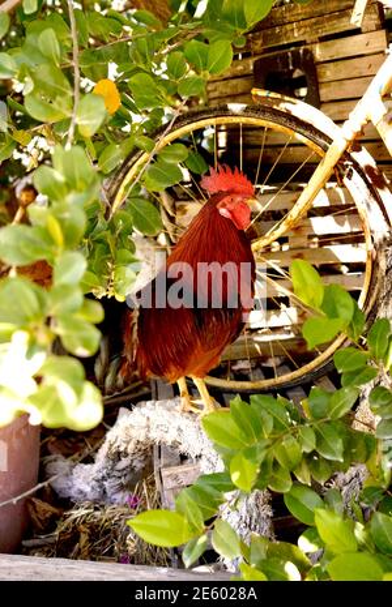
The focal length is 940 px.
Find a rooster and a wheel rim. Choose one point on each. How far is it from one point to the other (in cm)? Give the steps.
Rooster: at (201, 291), depth ≈ 191.8 cm
Wheel rim: at (276, 195), depth ≈ 214.2 cm
Gap in the image plane ≈ 28.0 cm
Depth gap = 214.2 - 191.8 = 22.4 cm
Distance = √(gap in the image plane² + depth gap²) = √(28.0² + 22.4²) = 35.9 cm
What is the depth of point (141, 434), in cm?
200.1
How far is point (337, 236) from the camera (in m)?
2.196
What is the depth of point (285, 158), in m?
2.204
